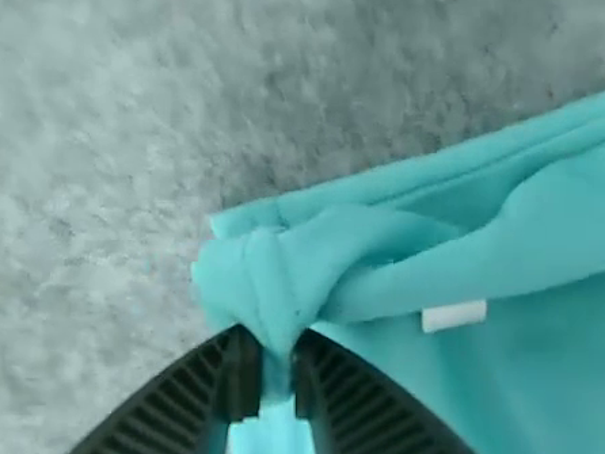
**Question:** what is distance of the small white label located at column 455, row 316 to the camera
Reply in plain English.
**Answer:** The camera is separated from the small white label located at column 455, row 316 by 144 mm.

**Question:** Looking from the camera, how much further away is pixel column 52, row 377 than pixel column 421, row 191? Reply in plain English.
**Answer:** The distance from the camera to pixel column 52, row 377 minus the distance to pixel column 421, row 191 comes out to 26 mm.

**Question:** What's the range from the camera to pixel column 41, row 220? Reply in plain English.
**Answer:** The distance from the camera to pixel column 41, row 220 is 172 mm.

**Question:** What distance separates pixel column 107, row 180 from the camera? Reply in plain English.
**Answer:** The camera's distance to pixel column 107, row 180 comes out to 169 mm.

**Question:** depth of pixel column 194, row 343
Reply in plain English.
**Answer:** From the lens, pixel column 194, row 343 is about 169 mm away.

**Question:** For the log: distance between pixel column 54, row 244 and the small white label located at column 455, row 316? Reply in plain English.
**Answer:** The distance of pixel column 54, row 244 from the small white label located at column 455, row 316 is about 110 mm.

